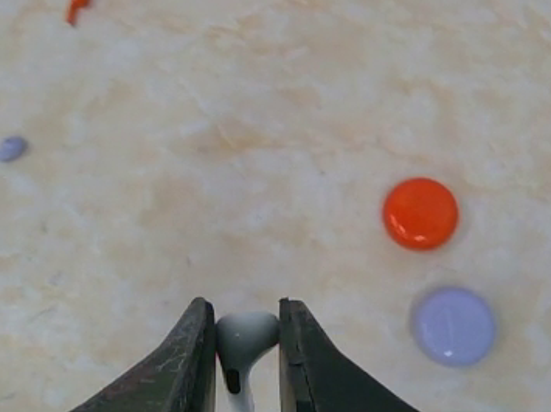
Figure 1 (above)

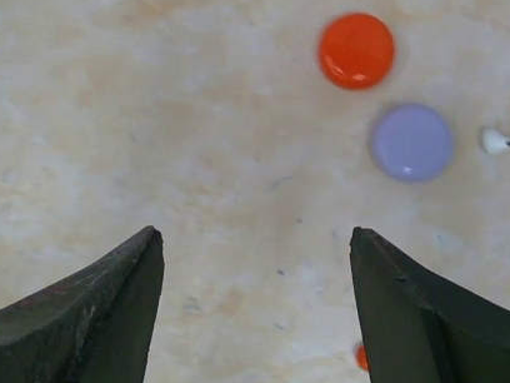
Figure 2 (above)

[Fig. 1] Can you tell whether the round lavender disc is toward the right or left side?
right
